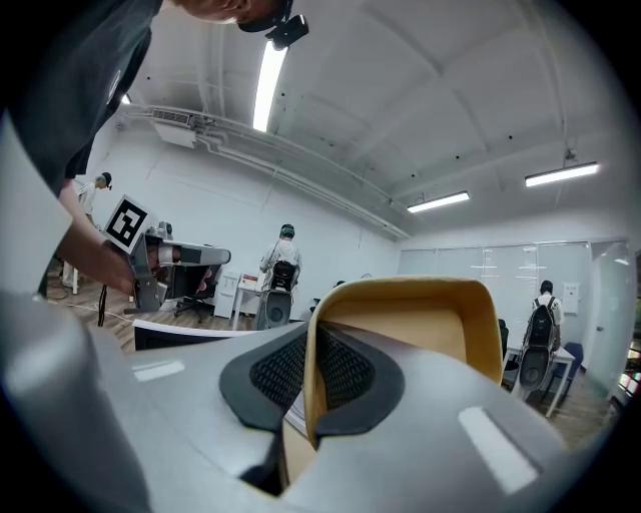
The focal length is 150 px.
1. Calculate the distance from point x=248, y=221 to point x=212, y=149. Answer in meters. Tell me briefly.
About 1.61m.
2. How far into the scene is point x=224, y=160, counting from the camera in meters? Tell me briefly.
Roughly 2.61m.
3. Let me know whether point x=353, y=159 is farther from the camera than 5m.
No
